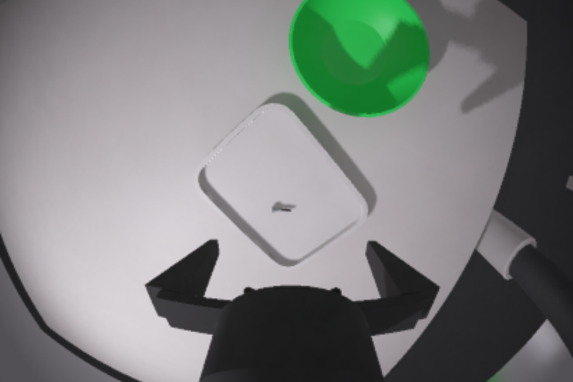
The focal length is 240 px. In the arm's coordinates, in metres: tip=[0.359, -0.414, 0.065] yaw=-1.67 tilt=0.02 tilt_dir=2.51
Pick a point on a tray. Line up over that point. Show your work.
Tray: pixel (280, 180)
Going straight down, the gripper lands at: (294, 190)
Error right in the image: about -0.014 m
Error up in the image: about 0.012 m
Image right, in the arm's axes = (cos(yaw), sin(yaw)) = (cos(-1.67), sin(-1.67)) = (-0.099, -0.995)
Image up, in the arm's axes = (-sin(yaw), cos(yaw)) = (0.995, -0.099)
Move = error right * image right + error up * image up = -0.014 * (-0.099, -0.995) + 0.012 * (0.995, -0.099) = (0.013, 0.013) m
New position = tip + move = (0.359, -0.414) + (0.013, 0.013) = (0.372, -0.401) m
Length of the move = sqrt(0.013^2 + 0.013^2) = 0.018 m
Already lined up (within 0.02 m)? 0.018 < 0.02, so yes
